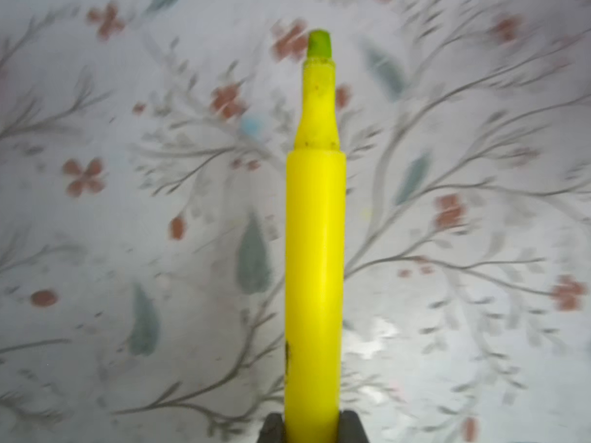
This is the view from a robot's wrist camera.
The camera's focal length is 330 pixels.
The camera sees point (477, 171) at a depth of 15 cm.
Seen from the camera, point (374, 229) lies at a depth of 14 cm.
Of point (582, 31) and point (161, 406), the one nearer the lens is point (161, 406).
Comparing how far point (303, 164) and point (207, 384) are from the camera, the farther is point (207, 384).
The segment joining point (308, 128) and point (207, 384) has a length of 10 cm.
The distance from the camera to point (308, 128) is 8 cm.
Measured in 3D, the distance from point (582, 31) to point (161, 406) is 25 cm.
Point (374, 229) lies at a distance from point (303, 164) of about 7 cm.
